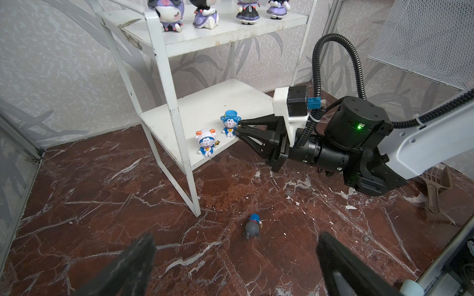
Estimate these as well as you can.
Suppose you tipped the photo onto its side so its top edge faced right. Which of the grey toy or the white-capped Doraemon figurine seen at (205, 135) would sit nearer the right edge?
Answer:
the white-capped Doraemon figurine
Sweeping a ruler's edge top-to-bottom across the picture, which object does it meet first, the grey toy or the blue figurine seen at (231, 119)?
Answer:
the blue figurine
